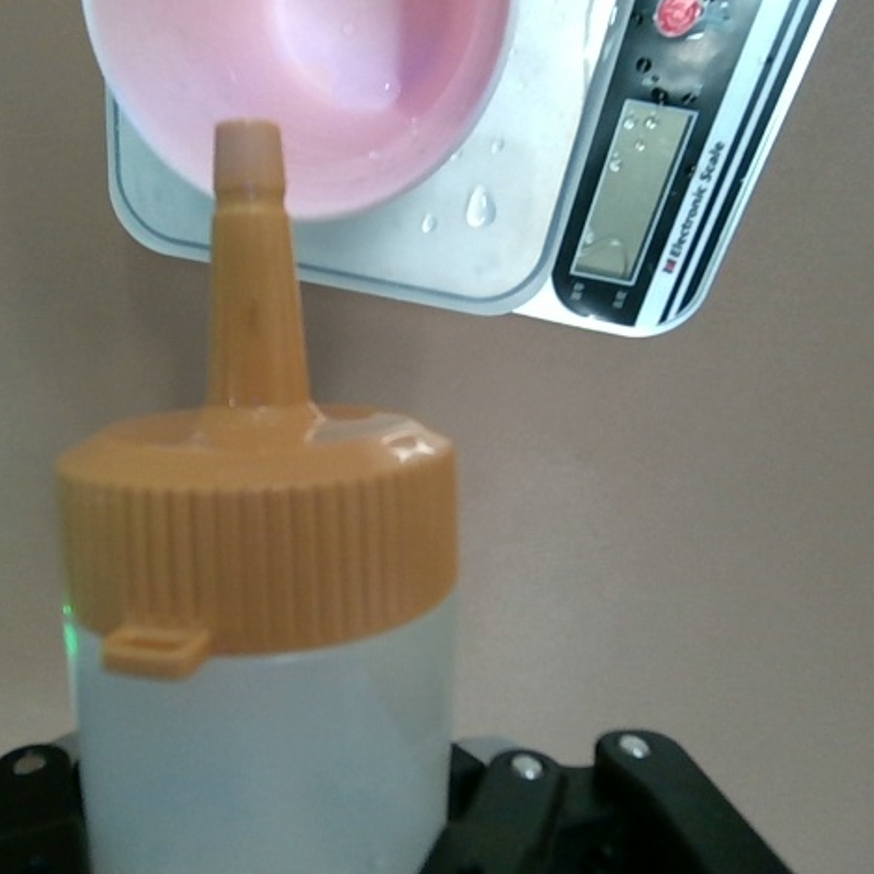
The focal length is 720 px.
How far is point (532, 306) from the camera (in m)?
0.25
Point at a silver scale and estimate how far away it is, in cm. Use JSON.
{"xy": [589, 202], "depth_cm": 22.6}
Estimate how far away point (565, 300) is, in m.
0.24
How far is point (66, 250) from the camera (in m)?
0.29
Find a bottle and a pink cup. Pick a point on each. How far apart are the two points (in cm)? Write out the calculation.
Bottle: pixel (261, 539), depth ≈ 7.2 cm
Pink cup: pixel (373, 71), depth ≈ 19.8 cm
Offset in the image plane ≈ 11.1 cm
Depth offset = 19.8 - 7.2 = 12.6 cm
Distance = √(offset in the image plane² + depth offset²) = √(11.1² + 12.6²) = 16.8 cm
